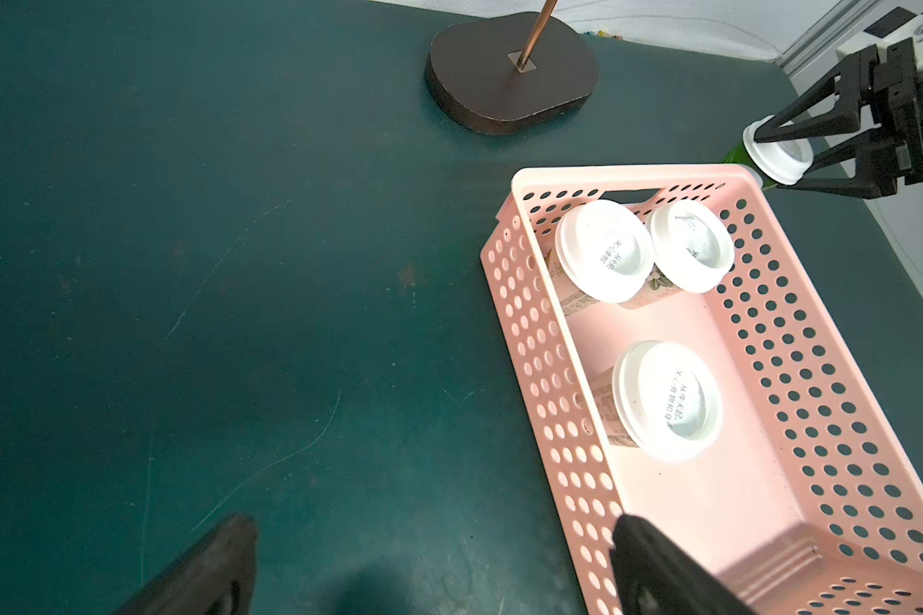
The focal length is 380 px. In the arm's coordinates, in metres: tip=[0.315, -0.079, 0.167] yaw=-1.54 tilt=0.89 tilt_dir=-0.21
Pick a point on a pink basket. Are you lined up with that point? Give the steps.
Pink basket: at (801, 511)
Spot straight below the gripper: (364, 508)
Error right in the image: about 0.375 m
Error up in the image: about -0.008 m
Image right, in the arm's axes = (cos(yaw), sin(yaw)) = (cos(-1.54), sin(-1.54)) = (0.031, -1.000)
Image up, in the arm's axes = (-sin(yaw), cos(yaw)) = (1.000, 0.031)
Move = error right * image right + error up * image up = 0.375 * (0.031, -1.000) + (-0.008) * (1.000, 0.031) = (0.004, -0.375) m
Target = tip + move = (0.315, -0.079) + (0.004, -0.375) = (0.319, -0.454) m
Length of the move = sqrt(0.004^2 + (-0.375)^2) = 0.375 m
Lined up (within 0.02 m)? 0.375 >= 0.02, so no
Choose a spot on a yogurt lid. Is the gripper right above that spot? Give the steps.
Yogurt lid: at (693, 243)
Spot straight below the gripper: (364, 508)
Error right in the image: about 0.228 m
Error up in the image: about 0.173 m
Image right, in the arm's axes = (cos(yaw), sin(yaw)) = (cos(-1.54), sin(-1.54)) = (0.031, -1.000)
Image up, in the arm's axes = (-sin(yaw), cos(yaw)) = (1.000, 0.031)
Move = error right * image right + error up * image up = 0.228 * (0.031, -1.000) + 0.173 * (1.000, 0.031) = (0.180, -0.223) m
Target = tip + move = (0.315, -0.079) + (0.180, -0.223) = (0.495, -0.302) m
Length of the move = sqrt(0.180^2 + (-0.223)^2) = 0.287 m
Lined up (within 0.02 m)? 0.287 >= 0.02, so no
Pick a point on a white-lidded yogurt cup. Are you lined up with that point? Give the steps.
White-lidded yogurt cup: at (660, 407)
Spot straight below the gripper: (364, 508)
Error right in the image: about 0.171 m
Error up in the image: about 0.055 m
Image right, in the arm's axes = (cos(yaw), sin(yaw)) = (cos(-1.54), sin(-1.54)) = (0.031, -1.000)
Image up, in the arm's axes = (-sin(yaw), cos(yaw)) = (1.000, 0.031)
Move = error right * image right + error up * image up = 0.171 * (0.031, -1.000) + 0.055 * (1.000, 0.031) = (0.060, -0.169) m
Target = tip + move = (0.315, -0.079) + (0.060, -0.169) = (0.375, -0.248) m
Length of the move = sqrt(0.060^2 + (-0.169)^2) = 0.179 m
Lined up (within 0.02 m)? 0.179 >= 0.02, so no
